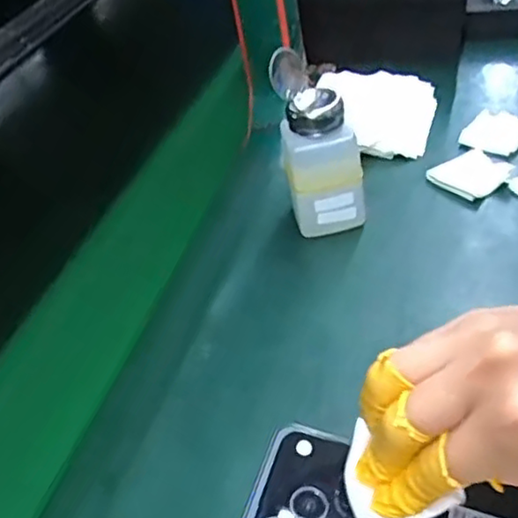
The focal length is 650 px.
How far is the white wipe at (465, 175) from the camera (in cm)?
53.6
